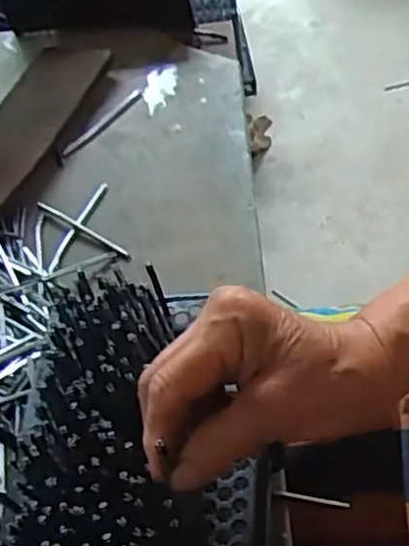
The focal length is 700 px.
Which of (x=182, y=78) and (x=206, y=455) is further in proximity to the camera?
(x=182, y=78)

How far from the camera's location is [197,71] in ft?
2.377

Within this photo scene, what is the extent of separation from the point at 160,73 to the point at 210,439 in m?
0.512

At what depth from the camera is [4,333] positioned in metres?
0.552

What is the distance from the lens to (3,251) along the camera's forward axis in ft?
1.987

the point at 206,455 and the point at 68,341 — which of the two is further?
the point at 68,341

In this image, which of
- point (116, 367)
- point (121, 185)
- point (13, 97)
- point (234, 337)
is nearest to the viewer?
point (234, 337)

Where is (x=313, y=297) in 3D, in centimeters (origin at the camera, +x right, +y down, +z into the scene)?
(18.6, 4.2, 118.0)

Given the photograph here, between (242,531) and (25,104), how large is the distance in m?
0.492

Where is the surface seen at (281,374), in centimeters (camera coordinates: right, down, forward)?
(3.2, 4.3, 29.0)

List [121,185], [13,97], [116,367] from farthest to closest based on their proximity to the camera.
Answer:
[13,97] > [121,185] > [116,367]

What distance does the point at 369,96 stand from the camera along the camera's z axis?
1456 millimetres

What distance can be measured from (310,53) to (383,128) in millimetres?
262

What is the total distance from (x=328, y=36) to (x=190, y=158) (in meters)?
1.041

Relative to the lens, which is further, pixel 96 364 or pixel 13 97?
pixel 13 97

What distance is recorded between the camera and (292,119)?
1.445m

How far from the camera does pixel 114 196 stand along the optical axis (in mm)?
640

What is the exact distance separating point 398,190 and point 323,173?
14.9 centimetres

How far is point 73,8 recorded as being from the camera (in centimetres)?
77.0

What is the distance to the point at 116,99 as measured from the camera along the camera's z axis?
0.716 meters

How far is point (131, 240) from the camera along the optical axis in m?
0.606

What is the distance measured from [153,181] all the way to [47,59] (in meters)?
0.200

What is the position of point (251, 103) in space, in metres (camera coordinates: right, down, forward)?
(0.099, -0.337, 1.455)
